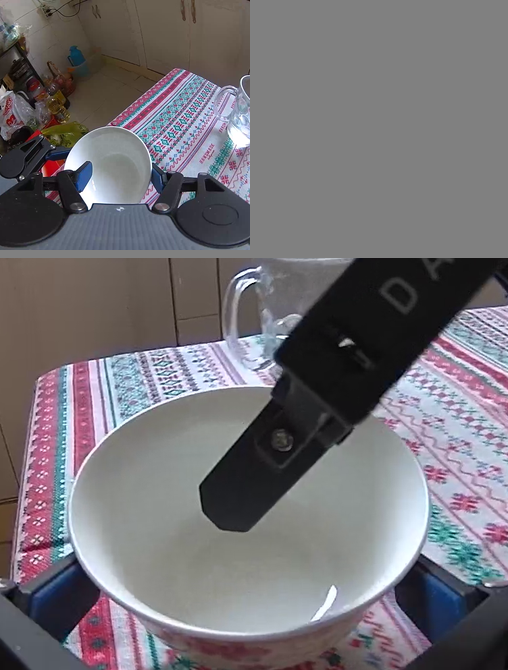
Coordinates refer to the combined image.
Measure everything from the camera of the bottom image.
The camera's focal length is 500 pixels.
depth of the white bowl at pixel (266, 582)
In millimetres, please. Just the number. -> 187
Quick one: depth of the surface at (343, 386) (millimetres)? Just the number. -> 76
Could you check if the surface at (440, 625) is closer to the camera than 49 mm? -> no
